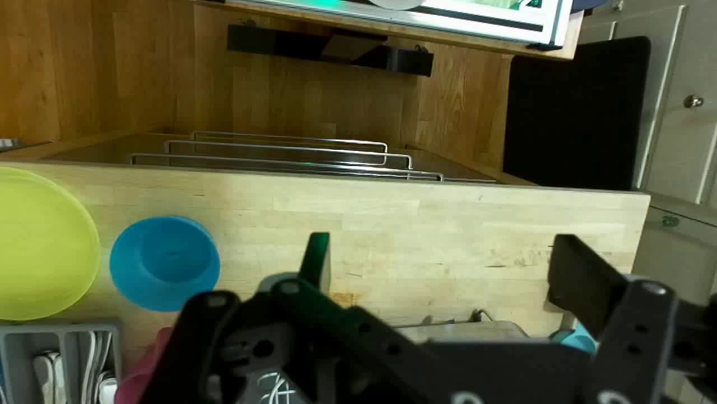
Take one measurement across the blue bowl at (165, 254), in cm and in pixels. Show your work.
Real size: about 11.3 cm
Edges: (164, 216), (164, 311)
Apparent size = 311 - 216 = 95 px
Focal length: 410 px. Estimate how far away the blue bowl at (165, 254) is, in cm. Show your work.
Distance = focal length * real size / apparent size = 410 * 11.3 / 95 = 48.8 cm
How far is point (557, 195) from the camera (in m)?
0.587
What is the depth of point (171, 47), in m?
1.262
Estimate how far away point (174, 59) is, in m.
1.271
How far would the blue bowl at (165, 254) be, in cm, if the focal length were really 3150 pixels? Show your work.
Distance = focal length * real size / apparent size = 3150 * 11.3 / 95 = 374.7 cm
